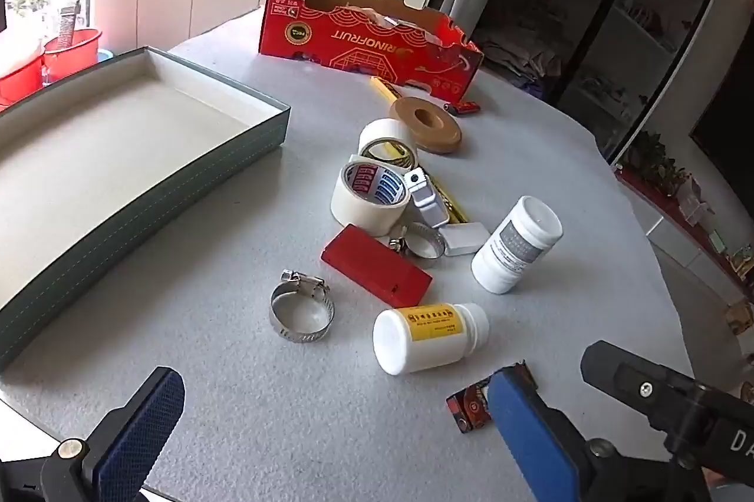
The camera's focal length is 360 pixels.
How far back from the lens is the red cardboard fruit box?
a) 0.593 m
b) 0.917 m
c) 1.418 m
d) 0.383 m
d

Does the width of the white bottle near (414,339) exceed 0.016 m?
a) No
b) Yes
b

Quick check: how far is the white bottle near (414,339) from the red cardboard fruit box near (345,28)?
a) 0.397 m
b) 0.231 m
c) 0.134 m
a

camera to the white bottle near (414,339) distance pls
a) 0.346 m
b) 0.172 m
c) 0.699 m
d) 1.408 m
b

